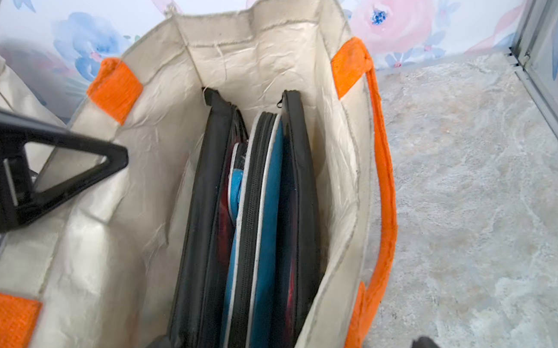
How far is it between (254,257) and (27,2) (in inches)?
24.53

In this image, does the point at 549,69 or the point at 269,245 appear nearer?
the point at 269,245

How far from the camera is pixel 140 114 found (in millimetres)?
246

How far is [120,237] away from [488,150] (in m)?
0.507

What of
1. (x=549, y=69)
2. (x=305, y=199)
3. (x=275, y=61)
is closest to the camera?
(x=305, y=199)

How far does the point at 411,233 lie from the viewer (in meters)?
0.399

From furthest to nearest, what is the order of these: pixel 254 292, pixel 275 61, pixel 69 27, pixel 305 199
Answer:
pixel 69 27 → pixel 275 61 → pixel 305 199 → pixel 254 292

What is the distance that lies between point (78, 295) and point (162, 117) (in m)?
0.140

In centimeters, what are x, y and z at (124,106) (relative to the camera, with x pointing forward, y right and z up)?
(23.4, -11.7, 4.8)

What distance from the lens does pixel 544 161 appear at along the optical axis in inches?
15.94

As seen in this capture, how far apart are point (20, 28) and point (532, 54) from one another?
90.8 centimetres

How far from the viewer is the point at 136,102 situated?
0.795 feet

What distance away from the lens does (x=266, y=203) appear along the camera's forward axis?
0.187 metres

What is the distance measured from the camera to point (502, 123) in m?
0.461

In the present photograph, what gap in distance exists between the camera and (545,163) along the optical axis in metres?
0.402

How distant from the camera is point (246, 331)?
0.154 m

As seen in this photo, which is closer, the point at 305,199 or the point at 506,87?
the point at 305,199

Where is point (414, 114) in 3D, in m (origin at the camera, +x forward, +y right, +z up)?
(0.529, 0.255, 0.103)

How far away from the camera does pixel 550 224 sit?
356 mm

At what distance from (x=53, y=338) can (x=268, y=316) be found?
13.1cm

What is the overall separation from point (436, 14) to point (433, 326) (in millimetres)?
451

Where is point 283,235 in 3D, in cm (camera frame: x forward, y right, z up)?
(19.4, 0.3, -3.9)
